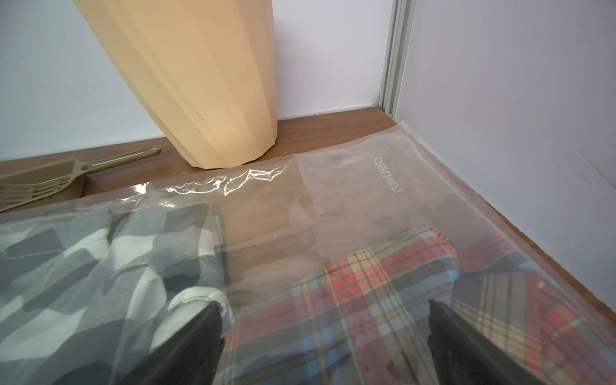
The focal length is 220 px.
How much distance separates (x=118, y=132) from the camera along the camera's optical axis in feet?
1.329

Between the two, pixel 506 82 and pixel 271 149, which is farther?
pixel 271 149

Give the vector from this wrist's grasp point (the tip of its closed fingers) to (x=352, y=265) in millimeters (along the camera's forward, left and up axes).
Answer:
(108, -37, -13)

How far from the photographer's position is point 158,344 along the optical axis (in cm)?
15.9

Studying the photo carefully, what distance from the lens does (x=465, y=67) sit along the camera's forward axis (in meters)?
0.310

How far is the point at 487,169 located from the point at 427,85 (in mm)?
174

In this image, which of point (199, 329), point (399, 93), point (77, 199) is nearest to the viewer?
point (199, 329)

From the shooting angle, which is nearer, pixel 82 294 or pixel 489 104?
pixel 82 294

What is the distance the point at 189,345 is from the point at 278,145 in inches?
13.14

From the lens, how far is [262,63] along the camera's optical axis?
264mm

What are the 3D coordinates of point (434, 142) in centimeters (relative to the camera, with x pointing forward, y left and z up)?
(38.6, -21.8, 8.4)

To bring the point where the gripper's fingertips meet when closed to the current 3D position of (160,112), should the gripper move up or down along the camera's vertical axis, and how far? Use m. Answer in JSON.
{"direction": "up", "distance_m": 0.139}

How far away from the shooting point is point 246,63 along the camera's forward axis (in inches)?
9.66

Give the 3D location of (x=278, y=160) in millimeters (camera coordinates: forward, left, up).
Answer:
(346, 54, 48)

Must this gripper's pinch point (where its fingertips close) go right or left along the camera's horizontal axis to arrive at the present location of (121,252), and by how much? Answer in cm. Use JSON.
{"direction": "left", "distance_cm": 18.5}

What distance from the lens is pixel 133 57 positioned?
8.05 inches

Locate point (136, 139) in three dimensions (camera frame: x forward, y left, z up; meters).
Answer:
(0.418, 0.343, 0.097)

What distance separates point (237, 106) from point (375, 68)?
33.6 centimetres

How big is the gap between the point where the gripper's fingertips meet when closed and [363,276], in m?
0.114

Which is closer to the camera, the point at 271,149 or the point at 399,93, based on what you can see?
the point at 271,149

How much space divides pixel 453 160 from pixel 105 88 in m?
0.597

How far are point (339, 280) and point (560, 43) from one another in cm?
29.9

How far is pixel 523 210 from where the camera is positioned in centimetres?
26.5

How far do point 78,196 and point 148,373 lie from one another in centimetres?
35.1

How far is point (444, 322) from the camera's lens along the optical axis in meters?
0.079

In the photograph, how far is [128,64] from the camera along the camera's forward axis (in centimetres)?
21.0

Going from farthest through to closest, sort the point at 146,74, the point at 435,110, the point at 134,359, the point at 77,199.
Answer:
the point at 435,110
the point at 77,199
the point at 146,74
the point at 134,359
